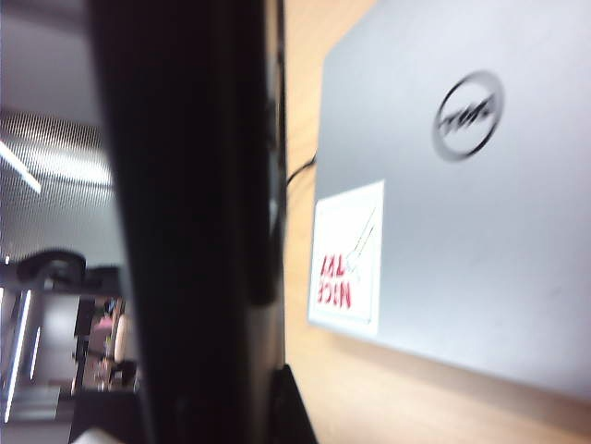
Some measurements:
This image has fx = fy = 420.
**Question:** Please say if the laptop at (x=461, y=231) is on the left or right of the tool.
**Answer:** Right

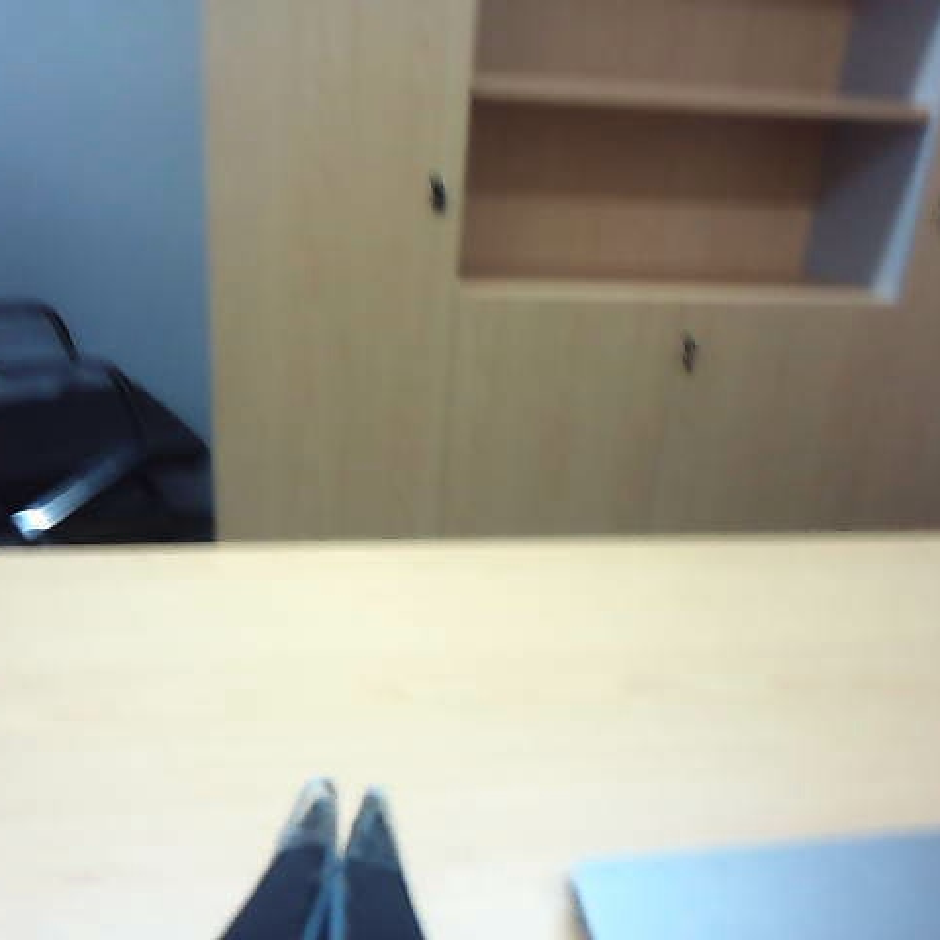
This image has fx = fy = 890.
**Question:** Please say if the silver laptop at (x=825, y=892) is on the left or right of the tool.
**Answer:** Right

